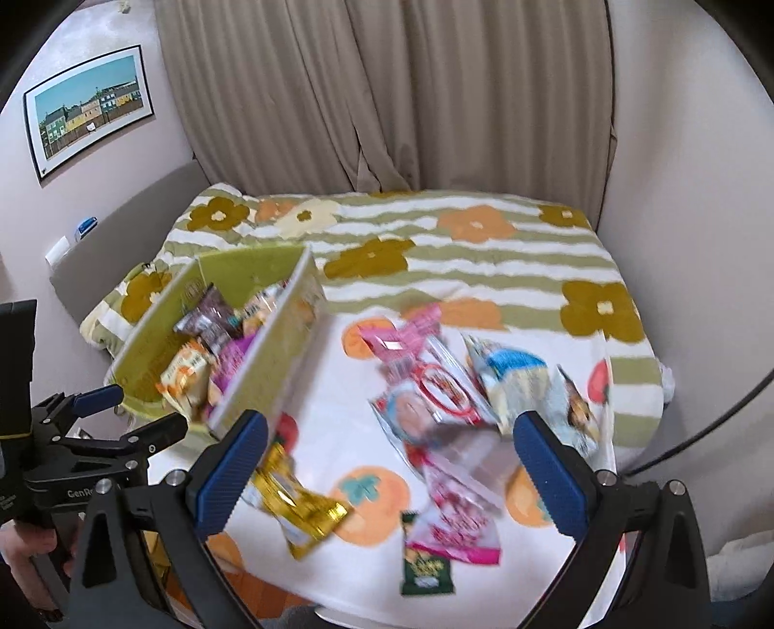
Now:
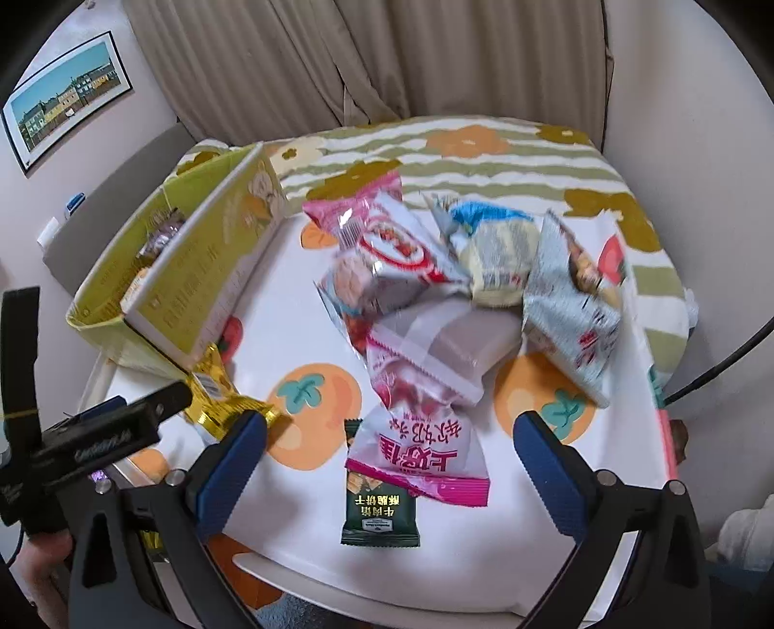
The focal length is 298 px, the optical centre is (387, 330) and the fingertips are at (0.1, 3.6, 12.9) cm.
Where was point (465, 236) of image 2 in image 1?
[494, 378]
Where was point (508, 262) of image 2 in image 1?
[525, 404]
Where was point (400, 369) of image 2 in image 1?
[447, 482]
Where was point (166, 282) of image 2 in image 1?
[242, 395]
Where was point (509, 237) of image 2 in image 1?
[527, 384]
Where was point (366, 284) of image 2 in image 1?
[428, 425]
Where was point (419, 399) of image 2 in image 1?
[462, 504]
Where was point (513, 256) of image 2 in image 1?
[529, 399]
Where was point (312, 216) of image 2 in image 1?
[366, 340]
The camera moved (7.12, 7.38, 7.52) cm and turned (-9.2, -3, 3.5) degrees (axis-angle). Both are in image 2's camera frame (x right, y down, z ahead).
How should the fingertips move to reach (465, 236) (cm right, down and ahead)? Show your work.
In image 1: (494, 378)
Lens distortion: too large to triangulate
Depth by eye ~ 24.0 cm
Right of the camera ~ 6.7 cm
Down from the camera ~ -8.1 cm
From the fingertips = (right, down, depth) - fingertips = (6.7, -8.1, 24.0) - (0.1, 3.6, 12.9) = (6.6, -11.7, 11.1) cm
Would the fingertips close on that exact spot? no
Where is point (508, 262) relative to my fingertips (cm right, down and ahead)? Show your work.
In image 1: (525, 404)
Lens distortion: too large to triangulate
Depth by eye ~ 20.8 cm
Right of the camera ~ 9.1 cm
Down from the camera ~ -5.1 cm
From the fingertips = (right, down, depth) - fingertips = (9.1, -5.1, 20.8) - (0.1, 3.6, 12.9) = (9.0, -8.7, 7.9) cm
Would the fingertips close on that exact spot? no
